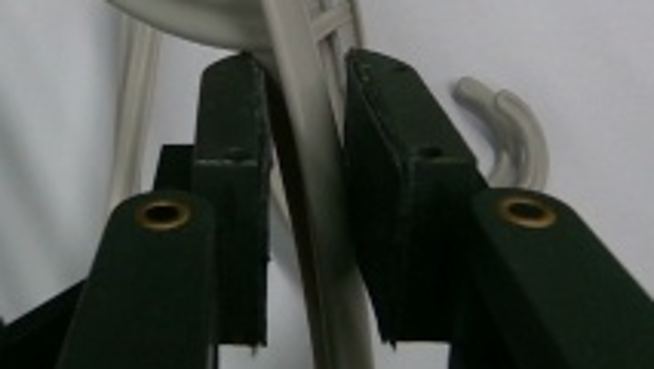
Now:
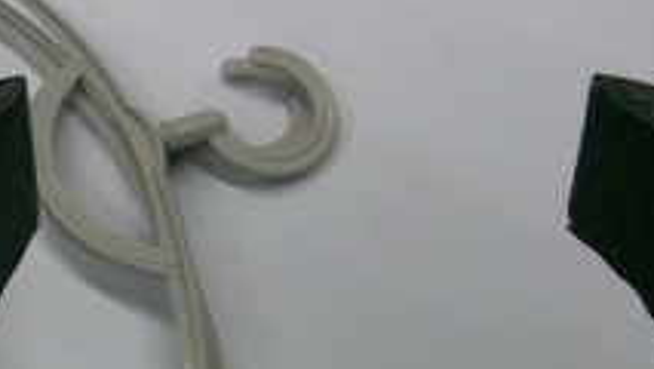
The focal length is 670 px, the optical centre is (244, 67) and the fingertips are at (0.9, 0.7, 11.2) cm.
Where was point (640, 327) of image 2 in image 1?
out of view
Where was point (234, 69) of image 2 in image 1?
[470, 92]
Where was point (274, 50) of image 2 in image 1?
[520, 104]
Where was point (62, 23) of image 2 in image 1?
out of view
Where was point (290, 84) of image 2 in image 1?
[510, 137]
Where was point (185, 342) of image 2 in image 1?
[321, 330]
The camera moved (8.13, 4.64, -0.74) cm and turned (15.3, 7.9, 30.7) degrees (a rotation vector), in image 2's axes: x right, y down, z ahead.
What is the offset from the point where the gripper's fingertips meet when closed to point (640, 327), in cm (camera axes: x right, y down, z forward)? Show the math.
Match in image 1: out of view, so can't triangulate
Depth ≈ 24.6 cm
Right of the camera ≈ 14.7 cm
Down from the camera ≈ 9.7 cm
From the fingertips = (right, down, depth) - fingertips = (14.7, 9.7, 24.6) - (0.9, 0.7, 11.2) = (13.8, 9.0, 13.4) cm
Between the fingers? no
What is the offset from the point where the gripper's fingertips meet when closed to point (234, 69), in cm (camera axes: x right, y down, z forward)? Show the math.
Match in image 1: (470, 92)
Lens distortion: small
Corrected for the turn = (470, 92) rotated by (-15.3, -7.9, -30.7) degrees = (407, 168)
Shift in x = 407 - 234 = 173 px
Pixels from centre = 407 - 244 = 163 px
Depth = (focal length × move right - pixels from centre × move ahead) / shift = (670 × 8.13 - 163 × (-0.74)) / 173 = (5447.1 - (-120.62)) / 173 = 5567.72 / 173 = 32.2 cm
Right of the camera = (x - centre x) × depth / focal length = (234 - 244) × 32.2 / 670 = -0.5 cm
Down from the camera = (y - centre y) × depth / focal length = (69 - 67) × 32.2 / 670 = 0.1 cm
From the fingertips = (right, down, depth) - fingertips = (-0.5, 0.1, 32.2) - (0.9, 0.7, 11.2) = (-1.4, -0.6, 21.0) cm
Between the fingers? no
